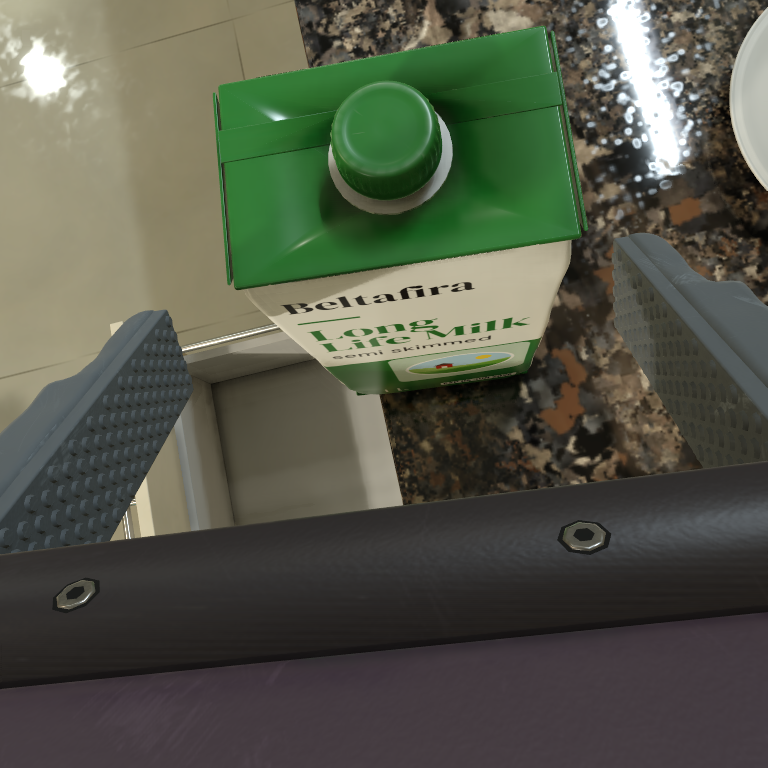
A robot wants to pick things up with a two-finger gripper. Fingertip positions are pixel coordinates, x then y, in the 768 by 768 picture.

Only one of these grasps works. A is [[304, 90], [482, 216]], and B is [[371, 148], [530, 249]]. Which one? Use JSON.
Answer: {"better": "A", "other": "finger_hits_object"}

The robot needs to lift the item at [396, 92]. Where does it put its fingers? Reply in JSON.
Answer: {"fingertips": [[294, 181], [485, 126]]}

